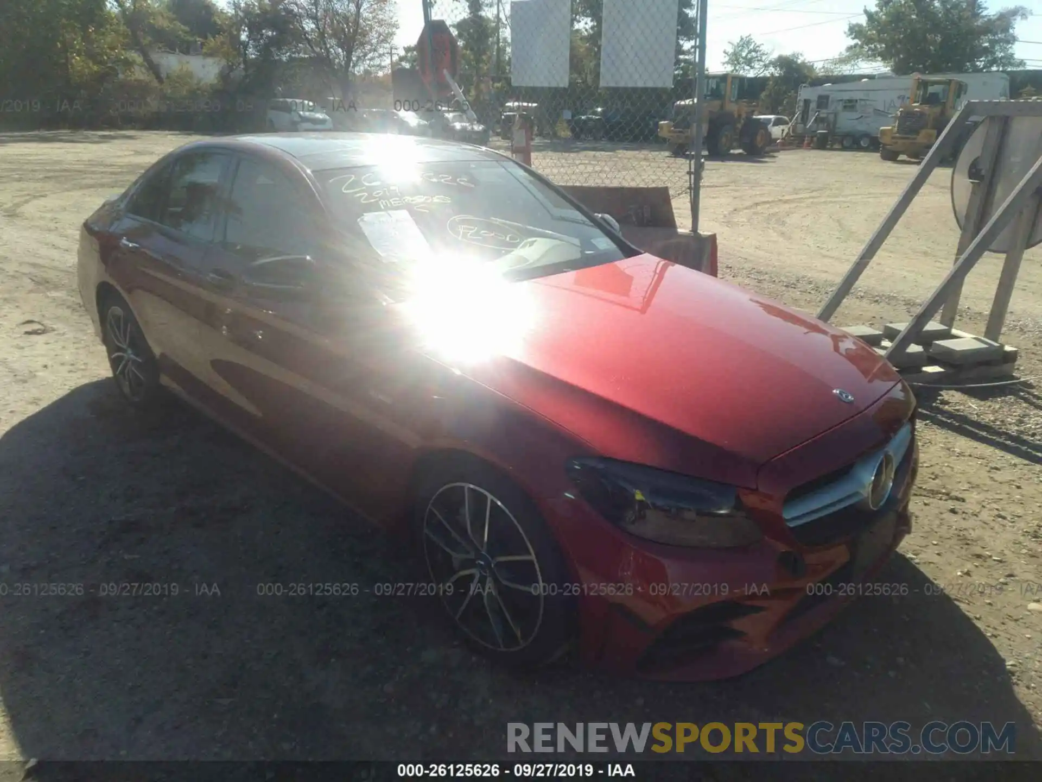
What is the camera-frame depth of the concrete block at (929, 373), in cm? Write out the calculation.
Opposite edges: (902, 373), (955, 371)
Actual size across the line of sight ≈ 33.4 cm
Apparent size = √((955 − 902)² + (373 − 371)²) = 53 px
Focal length ≈ 740 px
Distance from the camera = focal length × actual size ÷ apparent size = 740 × 33.4 ÷ 53 = 466.3 cm
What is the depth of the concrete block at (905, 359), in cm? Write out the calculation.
Opposite edges: (877, 349), (927, 357)
Actual size across the line of sight ≈ 32.2 cm
Apparent size = √((927 − 877)² + (357 − 349)²) = 51 px
Distance from the camera = focal length × actual size ÷ apparent size = 740 × 32.2 ÷ 51 = 467.2 cm
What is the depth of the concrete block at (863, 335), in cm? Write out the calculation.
Opposite edges: (844, 326), (879, 345)
Actual size across the line of sight ≈ 27.0 cm
Apparent size = √((879 − 844)² + (345 − 326)²) = 40 px
Distance from the camera = focal length × actual size ÷ apparent size = 740 × 27.0 ÷ 40 = 499.5 cm
